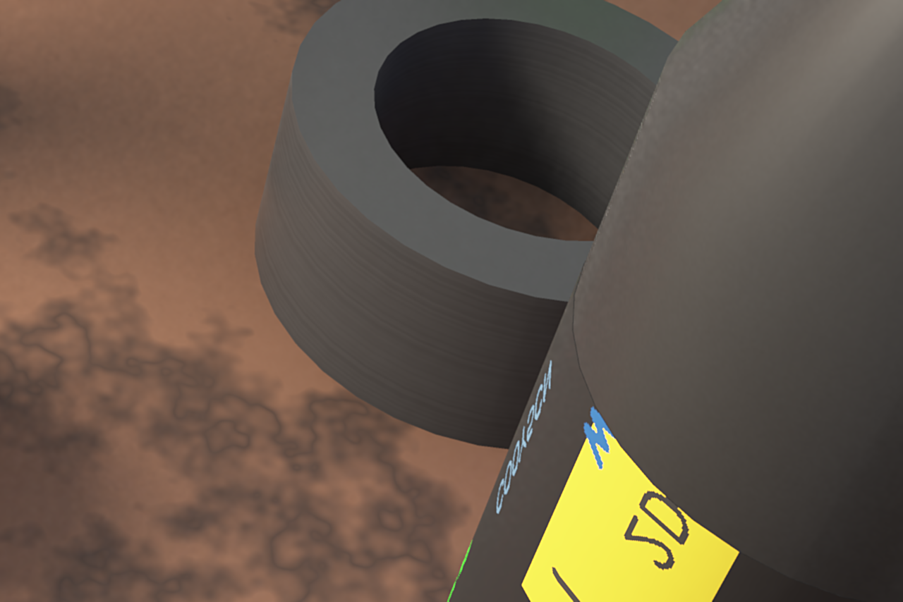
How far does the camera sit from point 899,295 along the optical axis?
0.696 feet

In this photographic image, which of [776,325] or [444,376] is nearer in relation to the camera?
[776,325]

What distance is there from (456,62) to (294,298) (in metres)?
0.077

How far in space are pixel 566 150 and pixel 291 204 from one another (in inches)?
3.56

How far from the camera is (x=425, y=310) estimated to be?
1.390ft

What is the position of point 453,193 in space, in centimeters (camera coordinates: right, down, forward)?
(0.1, -2.7, 50.6)

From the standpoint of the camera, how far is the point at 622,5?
1.910ft

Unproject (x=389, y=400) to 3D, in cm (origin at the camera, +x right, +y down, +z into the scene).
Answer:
(-1.4, 2.2, 44.4)

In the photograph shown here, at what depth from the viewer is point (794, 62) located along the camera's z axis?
0.219 meters

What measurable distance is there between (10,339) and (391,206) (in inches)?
3.50

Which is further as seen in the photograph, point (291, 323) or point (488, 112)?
point (488, 112)

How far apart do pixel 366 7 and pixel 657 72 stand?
2.81 inches

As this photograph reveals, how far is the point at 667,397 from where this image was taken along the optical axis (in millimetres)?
237

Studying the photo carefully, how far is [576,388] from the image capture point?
0.256 metres

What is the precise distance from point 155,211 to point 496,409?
9.9 centimetres

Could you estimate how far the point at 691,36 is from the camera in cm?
24.2

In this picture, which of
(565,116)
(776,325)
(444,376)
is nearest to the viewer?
(776,325)

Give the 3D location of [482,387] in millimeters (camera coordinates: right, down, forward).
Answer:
(7, 19, 434)

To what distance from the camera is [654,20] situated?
1.906 feet

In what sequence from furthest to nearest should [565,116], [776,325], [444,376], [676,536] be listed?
[565,116] > [444,376] > [676,536] > [776,325]

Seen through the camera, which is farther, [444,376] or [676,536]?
[444,376]

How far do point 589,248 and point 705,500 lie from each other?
0.194m

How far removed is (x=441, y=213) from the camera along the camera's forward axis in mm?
426
